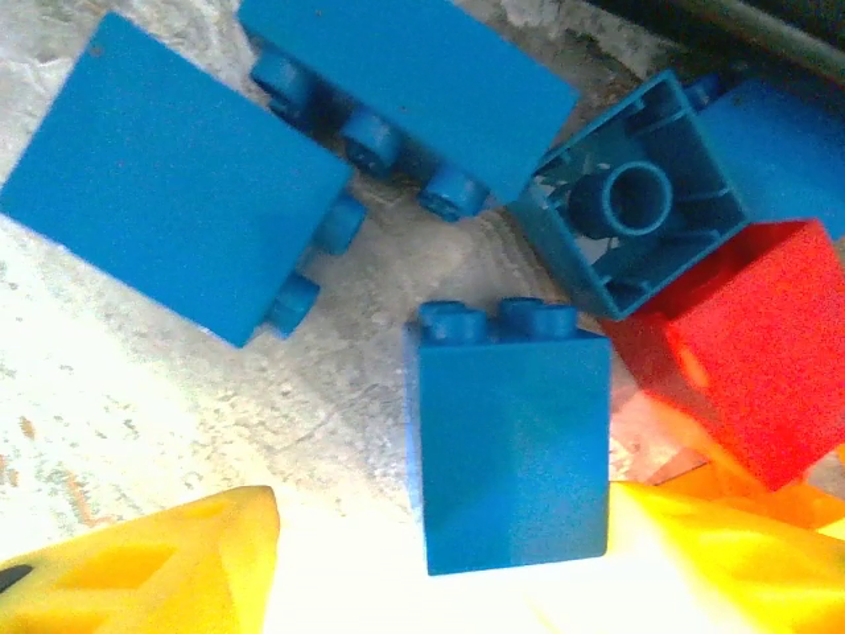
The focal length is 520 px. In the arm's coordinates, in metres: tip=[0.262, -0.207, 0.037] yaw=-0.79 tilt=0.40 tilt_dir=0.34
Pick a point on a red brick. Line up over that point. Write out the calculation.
Red brick: pixel (753, 357)
Going straight down, the gripper lands at: (436, 512)
Offset right in the picture ≈ 0.054 m
Offset up in the picture ≈ 0.028 m
Picture right, in the arm's axes = (cos(yaw), sin(yaw)) = (cos(-0.79), sin(-0.79)) = (0.704, -0.710)
Picture up, in the arm's axes = (-sin(yaw), cos(yaw)) = (0.710, 0.704)
Move = offset right · picture right + offset up · picture up = 0.054 · (0.704, -0.710) + 0.028 · (0.710, 0.704) = (0.058, -0.019) m
Target = tip + move = (0.262, -0.207) + (0.058, -0.019) = (0.320, -0.226) m
Distance to move = √(0.058² + (-0.019)²) = 0.061 m
Lined up before the move (within 0.02 m)? 0.061 ≥ 0.02, so no
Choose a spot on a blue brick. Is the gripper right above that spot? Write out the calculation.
Blue brick: pixel (508, 437)
Going straight down, the gripper lands at: (436, 512)
Offset right in the picture ≈ 0.011 m
Offset up in the picture ≈ 0.016 m
Picture right, in the arm's axes = (cos(yaw), sin(yaw)) = (cos(-0.79), sin(-0.79)) = (0.704, -0.710)
Picture up, in the arm's axes = (-sin(yaw), cos(yaw)) = (0.710, 0.704)
Move = offset right · picture right + offset up · picture up = 0.011 · (0.704, -0.710) + 0.016 · (0.710, 0.704) = (0.019, 0.003) m
Target = tip + move = (0.262, -0.207) + (0.019, 0.003) = (0.281, -0.204) m
Distance to move = √(0.019² + 0.003²) = 0.019 m
Lined up (within 0.02 m)? 0.019 < 0.02, so yes
